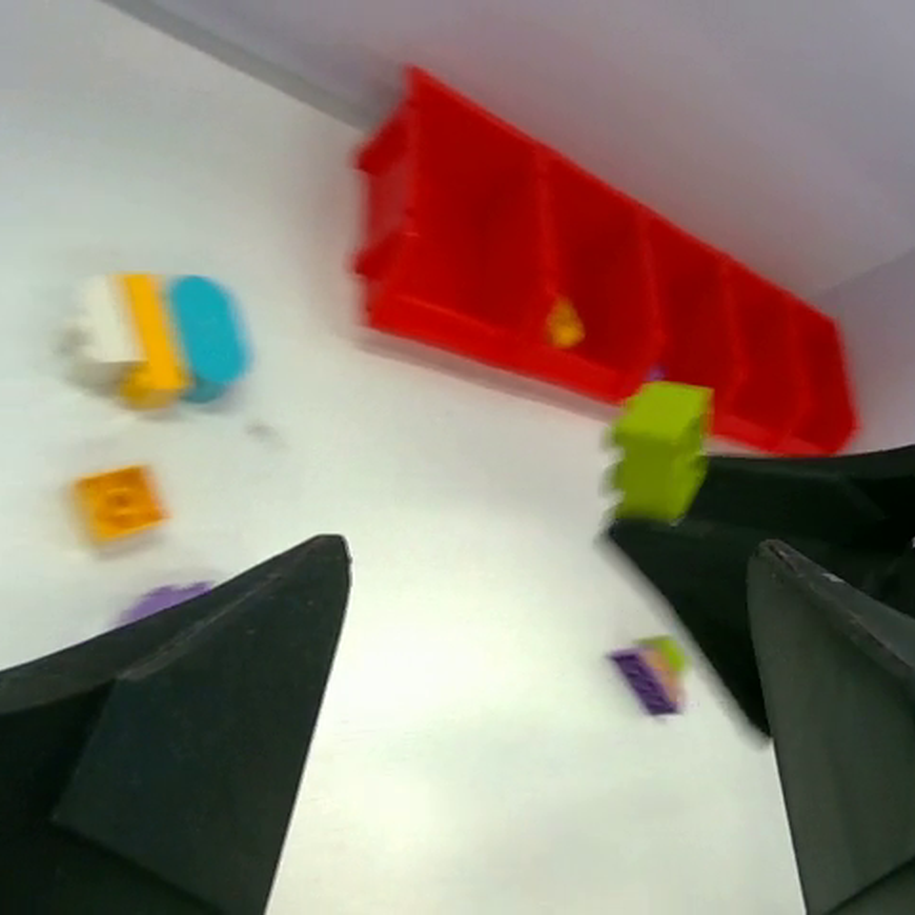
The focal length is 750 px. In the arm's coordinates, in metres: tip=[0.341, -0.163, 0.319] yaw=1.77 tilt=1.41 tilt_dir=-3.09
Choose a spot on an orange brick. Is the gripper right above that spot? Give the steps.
Orange brick: at (121, 500)
Spot straight below the gripper: (111, 713)
Offset right in the image ~ -0.026 m
Offset up in the image ~ 0.094 m
Image right, in the arm's axes = (cos(yaw), sin(yaw)) = (cos(1.77), sin(1.77)) = (-0.198, 0.980)
Image up, in the arm's axes = (-sin(yaw), cos(yaw)) = (-0.980, -0.198)
Move = offset right * image right + offset up * image up = -0.026 * (-0.198, 0.980) + 0.094 * (-0.980, -0.198) = (-0.087, -0.044) m
New position = tip + move = (0.341, -0.163) + (-0.087, -0.044) = (0.254, -0.207) m
Length of the move = sqrt((-0.087)**2 + (-0.044)**2) = 0.097 m
Lined up (within 0.02 m)? 0.097 >= 0.02, so no
